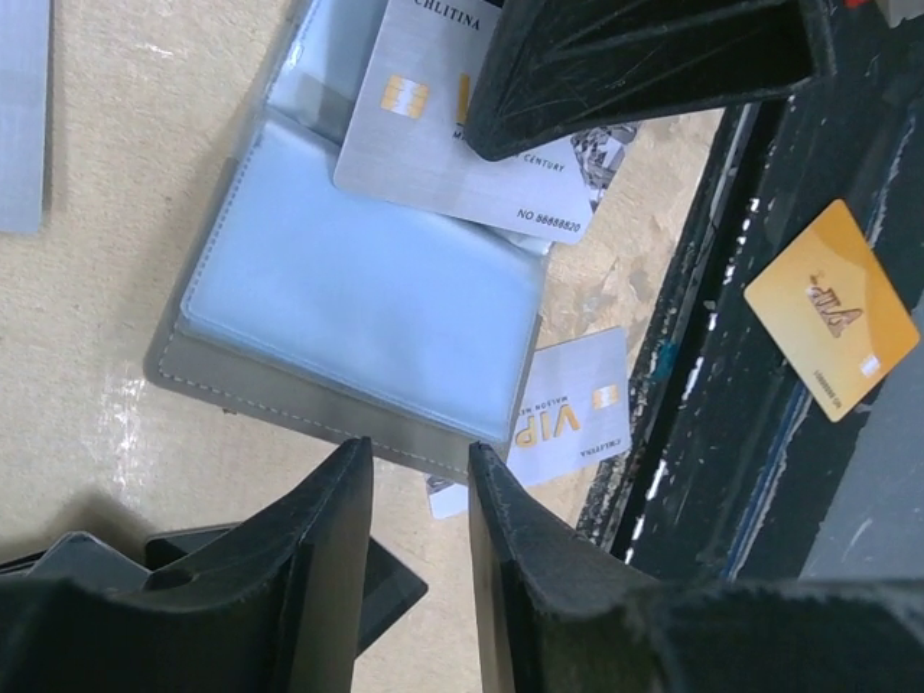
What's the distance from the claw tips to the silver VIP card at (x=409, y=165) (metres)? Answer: about 0.077 metres
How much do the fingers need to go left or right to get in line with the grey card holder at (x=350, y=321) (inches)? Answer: left: 0.8 inches
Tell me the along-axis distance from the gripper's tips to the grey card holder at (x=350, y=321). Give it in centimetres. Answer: about 4.0 centimetres
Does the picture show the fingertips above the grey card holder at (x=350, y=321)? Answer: no
